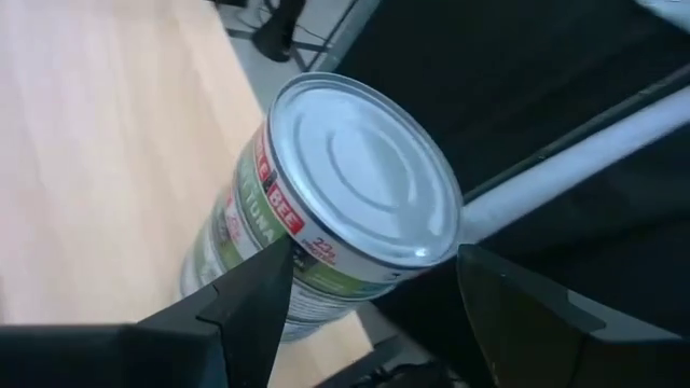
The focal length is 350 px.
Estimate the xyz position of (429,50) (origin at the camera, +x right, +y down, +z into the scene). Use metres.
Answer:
(0.257, -0.458, 1.082)

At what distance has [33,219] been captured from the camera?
196 millimetres

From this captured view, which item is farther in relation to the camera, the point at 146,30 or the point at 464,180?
the point at 464,180

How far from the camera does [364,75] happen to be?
1.275 metres

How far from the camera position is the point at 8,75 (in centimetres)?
23.0

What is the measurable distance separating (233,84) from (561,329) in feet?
1.119

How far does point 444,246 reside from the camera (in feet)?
0.395

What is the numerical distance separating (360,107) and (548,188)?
34.94 inches

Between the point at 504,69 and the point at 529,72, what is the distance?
7.0 centimetres

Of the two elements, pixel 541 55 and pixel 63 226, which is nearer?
pixel 63 226

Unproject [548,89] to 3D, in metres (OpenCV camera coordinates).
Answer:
(0.510, -0.272, 0.876)

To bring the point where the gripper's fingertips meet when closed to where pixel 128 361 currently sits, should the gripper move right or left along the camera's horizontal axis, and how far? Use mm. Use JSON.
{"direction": "left", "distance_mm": 33}

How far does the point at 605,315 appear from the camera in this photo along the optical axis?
6.5cm

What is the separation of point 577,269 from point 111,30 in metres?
1.054

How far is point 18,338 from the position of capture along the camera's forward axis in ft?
0.111

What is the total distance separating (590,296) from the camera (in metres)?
0.907

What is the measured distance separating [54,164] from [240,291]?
22.2 cm

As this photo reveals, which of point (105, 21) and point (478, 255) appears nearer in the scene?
point (478, 255)

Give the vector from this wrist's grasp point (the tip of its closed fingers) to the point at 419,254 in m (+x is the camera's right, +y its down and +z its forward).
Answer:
(0.013, 0.000, 0.004)

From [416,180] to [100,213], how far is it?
20.0 centimetres

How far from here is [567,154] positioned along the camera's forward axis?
84.4 cm

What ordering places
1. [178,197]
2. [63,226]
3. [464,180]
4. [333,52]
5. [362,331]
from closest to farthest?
[63,226]
[178,197]
[362,331]
[464,180]
[333,52]

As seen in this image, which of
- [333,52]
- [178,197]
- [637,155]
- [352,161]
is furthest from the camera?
[333,52]

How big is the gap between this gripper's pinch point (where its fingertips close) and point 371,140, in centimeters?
4.6

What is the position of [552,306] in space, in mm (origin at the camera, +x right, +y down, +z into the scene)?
(40, 21, 67)

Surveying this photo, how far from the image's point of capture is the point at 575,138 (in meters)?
0.853

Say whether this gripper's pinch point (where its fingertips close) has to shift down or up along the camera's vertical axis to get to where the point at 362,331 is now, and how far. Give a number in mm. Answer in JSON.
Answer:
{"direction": "down", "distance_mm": 87}
